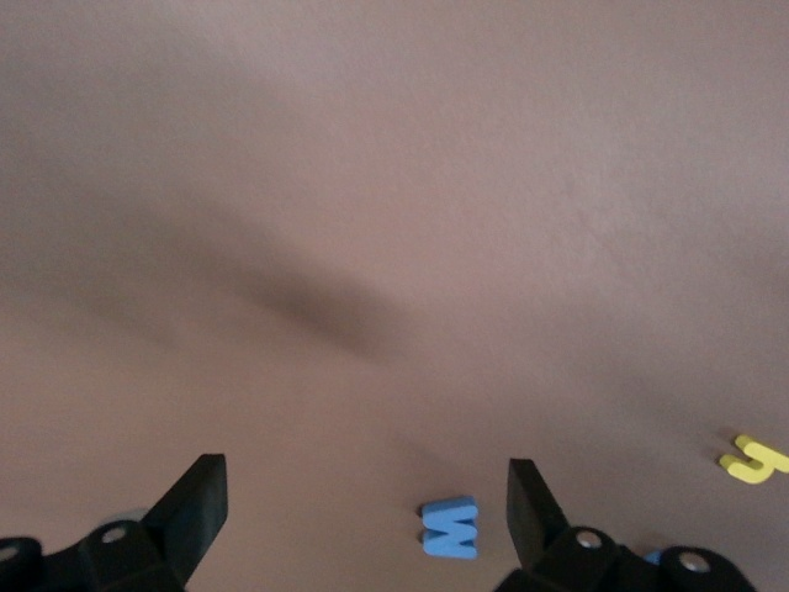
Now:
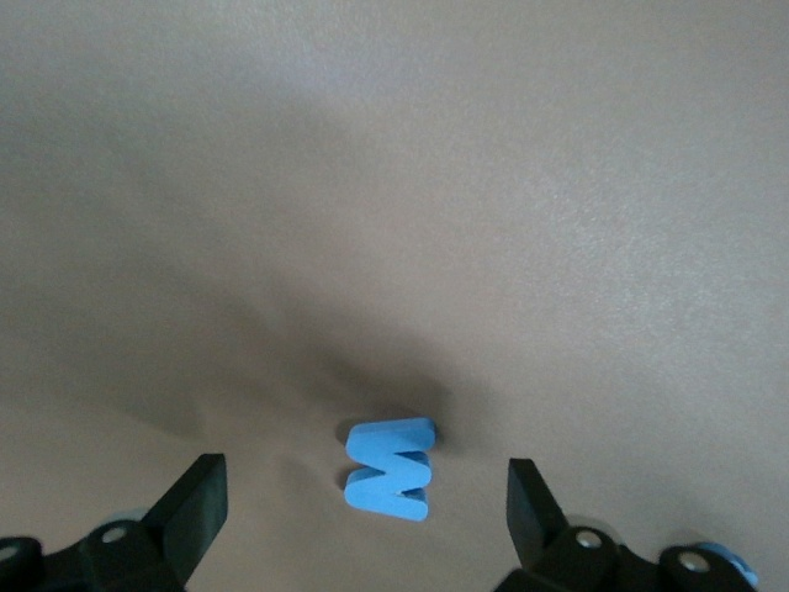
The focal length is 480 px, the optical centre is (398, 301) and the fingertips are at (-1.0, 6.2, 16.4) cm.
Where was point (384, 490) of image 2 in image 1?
[448, 543]
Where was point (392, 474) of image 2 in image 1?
[453, 533]
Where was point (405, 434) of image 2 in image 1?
[458, 510]
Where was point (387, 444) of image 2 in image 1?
[447, 517]
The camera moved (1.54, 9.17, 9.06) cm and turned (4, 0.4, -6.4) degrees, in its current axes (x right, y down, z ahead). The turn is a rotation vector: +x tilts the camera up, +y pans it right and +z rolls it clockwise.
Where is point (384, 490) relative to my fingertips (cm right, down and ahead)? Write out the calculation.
Same point in image 1: (448, 543)
Lens distortion: small
Without the rotation = (448, 543) rotated by (-4, -0.4, 6.4) degrees = (416, 591)
Parallax in y = 591 - 490 = 101 px
Pixels from centre = 591 - 301 = 290 px
Depth = (focal length × move down - pixels from centre × move ahead) / parallax = (480 × 9.17 - 290 × 9.06) / 101 = (4401.6 - 2627.4) / 101 = 1774.2 / 101 = 17.6 cm
Right of the camera = (x - centre x) × depth / focal length = (384 - 398) × 17.6 / 480 = -0.5 cm
Down from the camera = (y - centre y) × depth / focal length = (490 - 301) × 17.6 / 480 = 6.9 cm
From the fingertips = (right, down, depth) - fingertips = (-0.5, 6.9, 17.6) - (-1.0, 6.2, 16.4) = (0.5, 0.7, 1.2) cm
Would closing now pinch that exact spot? maybe
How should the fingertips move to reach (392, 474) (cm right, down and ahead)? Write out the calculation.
Same point in image 1: (453, 533)
Lens distortion: small
Without the rotation = (453, 533) rotated by (-4, -0.4, 6.4) degrees = (423, 580)
Parallax in y = 580 - 474 = 106 px
Pixels from centre = 580 - 301 = 279 px
Depth = (focal length × move down - pixels from centre × move ahead) / parallax = (480 × 9.17 - 279 × 9.06) / 106 = (4401.6 - 2527.74) / 106 = 1873.86 / 106 = 17.7 cm
Right of the camera = (x - centre x) × depth / focal length = (392 - 398) × 17.7 / 480 = -0.2 cm
Down from the camera = (y - centre y) × depth / focal length = (474 - 301) × 17.7 / 480 = 6.4 cm
From the fingertips = (right, down, depth) - fingertips = (-0.2, 6.4, 17.7) - (-1.0, 6.2, 16.4) = (0.8, 0.2, 1.3) cm
Would closing now pinch that exact spot? maybe
